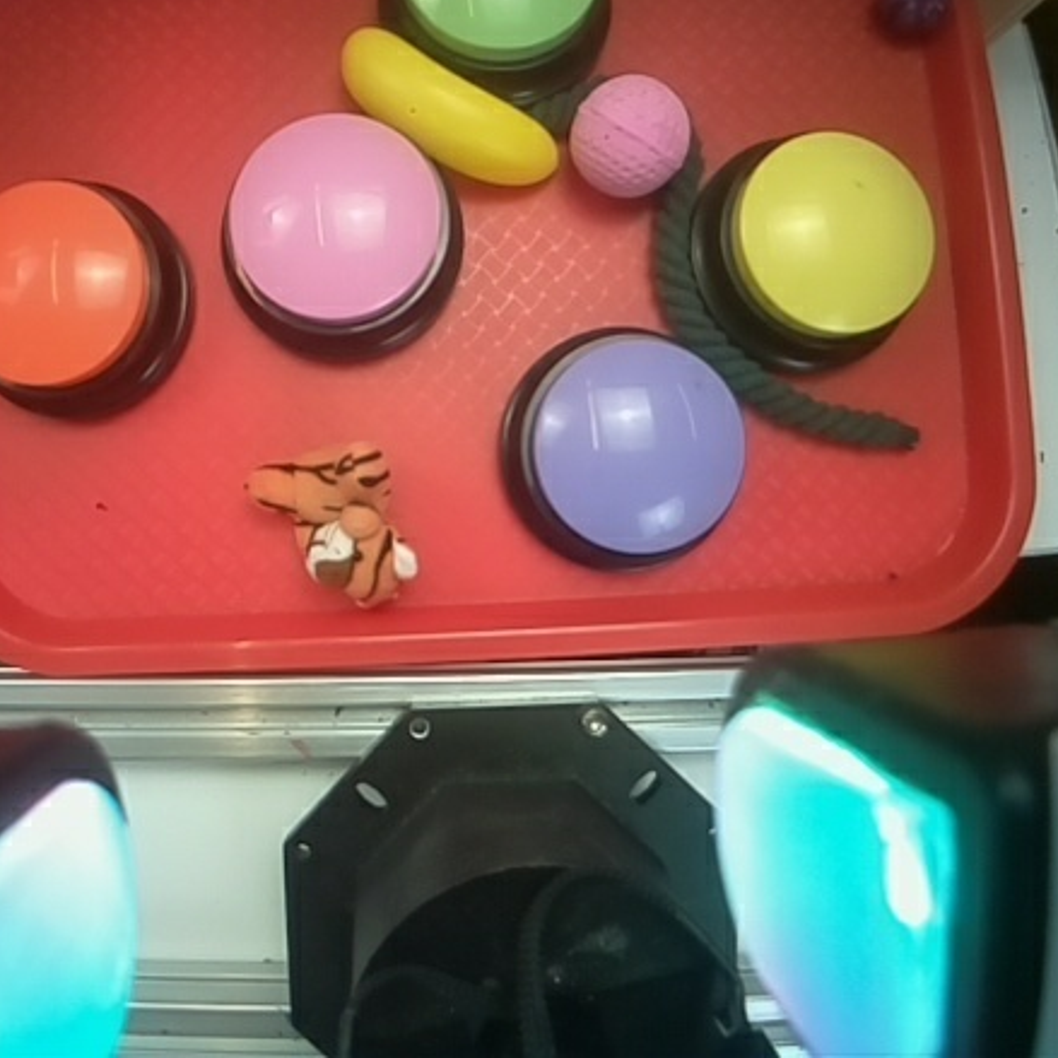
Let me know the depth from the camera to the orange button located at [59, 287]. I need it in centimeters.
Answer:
26.0 cm
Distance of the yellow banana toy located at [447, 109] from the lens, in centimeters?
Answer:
27.3 cm
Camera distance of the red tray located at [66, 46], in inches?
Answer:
11.9 in
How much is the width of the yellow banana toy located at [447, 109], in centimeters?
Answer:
2.9 cm
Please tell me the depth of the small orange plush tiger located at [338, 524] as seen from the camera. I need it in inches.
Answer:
10.4 in
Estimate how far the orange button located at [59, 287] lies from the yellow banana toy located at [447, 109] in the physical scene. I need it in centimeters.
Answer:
14.5 cm
